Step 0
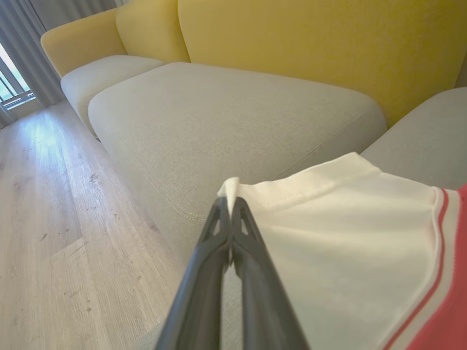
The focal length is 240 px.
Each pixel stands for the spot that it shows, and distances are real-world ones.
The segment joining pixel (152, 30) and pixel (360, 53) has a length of 1.33 m.
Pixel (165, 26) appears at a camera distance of 1.31 m.
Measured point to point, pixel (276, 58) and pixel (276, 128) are 0.43 m apart.
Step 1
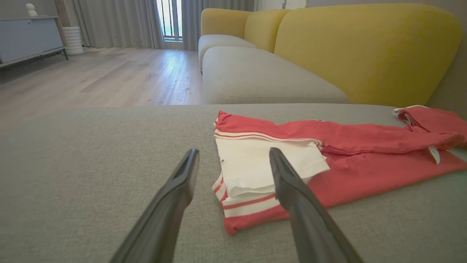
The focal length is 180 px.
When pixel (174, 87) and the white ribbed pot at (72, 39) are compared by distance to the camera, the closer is pixel (174, 87).
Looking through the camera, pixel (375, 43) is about 0.63 m away.
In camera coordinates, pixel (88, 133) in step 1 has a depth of 0.29 m.
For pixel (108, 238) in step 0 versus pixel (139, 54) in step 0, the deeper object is pixel (139, 54) in step 0.
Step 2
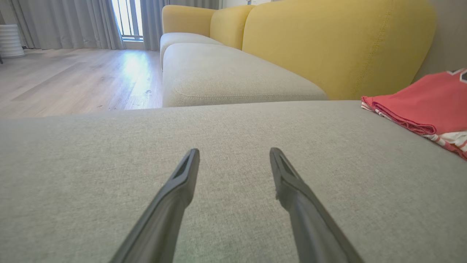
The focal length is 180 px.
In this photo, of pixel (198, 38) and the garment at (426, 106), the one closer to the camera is the garment at (426, 106).
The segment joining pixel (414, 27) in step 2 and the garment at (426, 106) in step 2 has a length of 0.41 m.
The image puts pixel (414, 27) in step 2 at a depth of 0.51 m.
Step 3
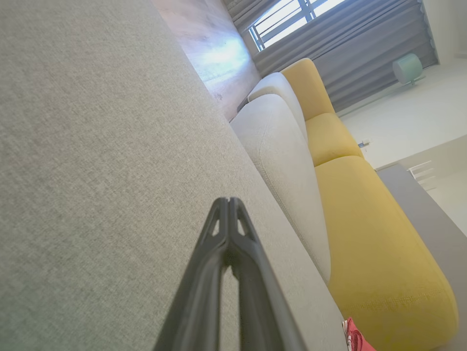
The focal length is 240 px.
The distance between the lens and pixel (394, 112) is 2.50 m.
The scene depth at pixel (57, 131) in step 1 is 0.30 m.
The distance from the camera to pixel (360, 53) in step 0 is 0.59 m.
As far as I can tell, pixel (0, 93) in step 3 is 0.12 m from the camera.
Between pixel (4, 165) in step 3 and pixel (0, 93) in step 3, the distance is 0.04 m.
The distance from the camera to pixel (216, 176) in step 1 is 0.23 m.
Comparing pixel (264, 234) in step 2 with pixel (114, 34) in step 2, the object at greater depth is pixel (114, 34) in step 2.
